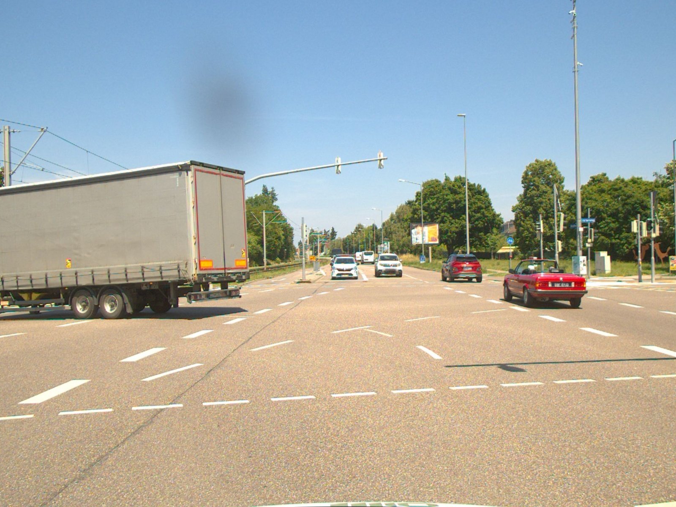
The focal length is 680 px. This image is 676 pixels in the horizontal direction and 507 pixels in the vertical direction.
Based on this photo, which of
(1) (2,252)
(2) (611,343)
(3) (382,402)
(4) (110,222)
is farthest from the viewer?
(1) (2,252)

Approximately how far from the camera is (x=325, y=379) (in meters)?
8.47

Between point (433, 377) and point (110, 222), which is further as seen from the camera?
point (110, 222)

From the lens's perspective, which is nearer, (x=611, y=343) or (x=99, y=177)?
(x=611, y=343)

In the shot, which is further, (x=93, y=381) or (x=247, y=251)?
(x=247, y=251)

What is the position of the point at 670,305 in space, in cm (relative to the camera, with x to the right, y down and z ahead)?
(984, 146, 2007)

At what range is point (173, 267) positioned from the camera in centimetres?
1745

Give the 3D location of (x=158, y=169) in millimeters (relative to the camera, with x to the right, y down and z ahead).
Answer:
(-4610, -2063, 17597)

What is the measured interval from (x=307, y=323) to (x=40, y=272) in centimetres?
872

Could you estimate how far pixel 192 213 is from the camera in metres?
17.2

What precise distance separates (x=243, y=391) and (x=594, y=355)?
5.57 m

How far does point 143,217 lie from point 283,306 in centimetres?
563

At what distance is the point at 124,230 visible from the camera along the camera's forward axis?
59.4 ft

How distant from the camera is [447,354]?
10.5 m

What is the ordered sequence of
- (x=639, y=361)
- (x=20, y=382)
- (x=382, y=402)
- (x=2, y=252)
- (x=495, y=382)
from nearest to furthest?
(x=382, y=402) → (x=495, y=382) → (x=20, y=382) → (x=639, y=361) → (x=2, y=252)

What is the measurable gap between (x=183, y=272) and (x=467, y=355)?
9138 mm

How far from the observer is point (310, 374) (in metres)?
8.68

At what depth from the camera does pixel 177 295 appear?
19381 millimetres

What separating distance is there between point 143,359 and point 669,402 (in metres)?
7.18

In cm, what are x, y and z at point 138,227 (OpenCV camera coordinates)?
(-523, -65, 1796)

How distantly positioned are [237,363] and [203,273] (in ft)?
25.0

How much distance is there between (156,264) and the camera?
17.8 metres

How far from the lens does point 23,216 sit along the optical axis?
64.8 ft
